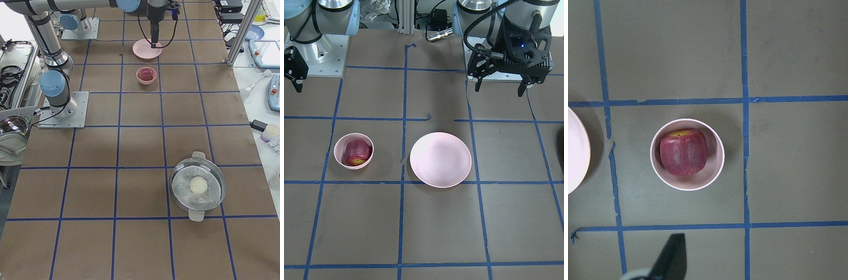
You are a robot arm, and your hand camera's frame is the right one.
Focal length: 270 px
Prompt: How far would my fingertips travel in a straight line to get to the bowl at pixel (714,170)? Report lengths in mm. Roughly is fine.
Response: 312 millimetres

